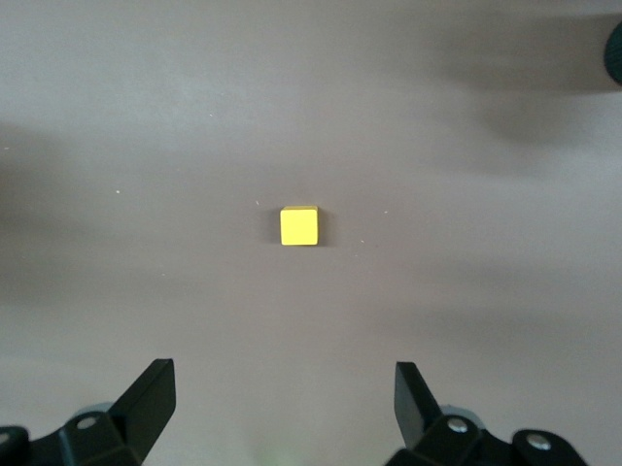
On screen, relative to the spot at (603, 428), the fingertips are higher.
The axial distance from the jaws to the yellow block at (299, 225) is 35.9 cm.
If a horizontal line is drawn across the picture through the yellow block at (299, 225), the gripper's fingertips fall below it.
